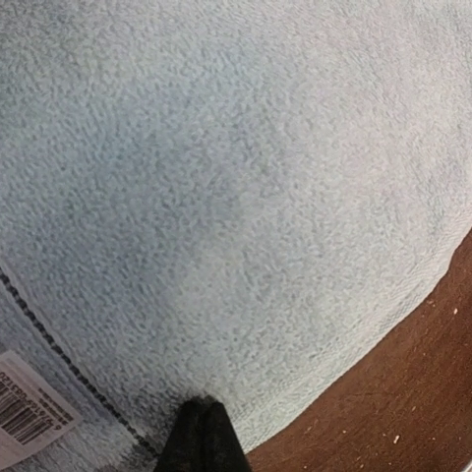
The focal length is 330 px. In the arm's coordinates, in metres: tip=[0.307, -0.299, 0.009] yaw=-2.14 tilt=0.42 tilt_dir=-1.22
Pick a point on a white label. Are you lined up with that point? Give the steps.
White label: pixel (4, 413)
Going straight down, the gripper lands at: (200, 412)
Error right in the image ~ -0.060 m
Error up in the image ~ 0.005 m
Image right, in the arm's axes = (cos(yaw), sin(yaw)) = (cos(-2.14), sin(-2.14)) = (-0.539, -0.842)
Image up, in the arm's axes = (-sin(yaw), cos(yaw)) = (0.842, -0.539)
Move = error right * image right + error up * image up = -0.060 * (-0.539, -0.842) + 0.005 * (0.842, -0.539) = (0.037, 0.048) m
Target = tip + move = (0.307, -0.299) + (0.037, 0.048) = (0.344, -0.251) m
Distance to move = sqrt(0.037**2 + 0.048**2) = 0.061 m
Lined up (within 0.02 m)? 0.061 >= 0.02, so no
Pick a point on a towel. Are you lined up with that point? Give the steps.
Towel: pixel (174, 202)
Going straight down, the gripper lands at: (200, 412)
Error right in the image ~ -0.007 m
Error up in the image ~ 0.065 m
Image right, in the arm's axes = (cos(yaw), sin(yaw)) = (cos(-2.14), sin(-2.14)) = (-0.539, -0.842)
Image up, in the arm's axes = (-sin(yaw), cos(yaw)) = (0.842, -0.539)
Move = error right * image right + error up * image up = -0.007 * (-0.539, -0.842) + 0.065 * (0.842, -0.539) = (0.059, -0.029) m
Target = tip + move = (0.307, -0.299) + (0.059, -0.029) = (0.366, -0.328) m
Distance to move = sqrt(0.059**2 + (-0.029)**2) = 0.066 m
Lined up (within 0.02 m)? 0.066 >= 0.02, so no
